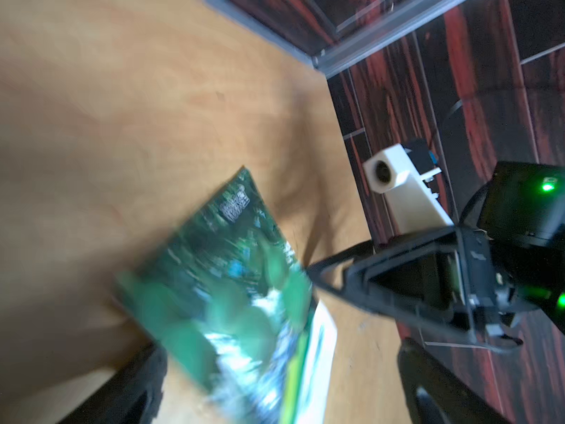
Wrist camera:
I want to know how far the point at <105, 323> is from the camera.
around 8.1 centimetres
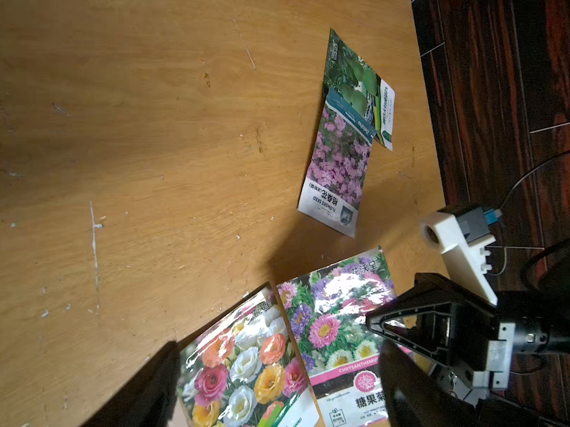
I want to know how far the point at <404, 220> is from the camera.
around 46.6 centimetres
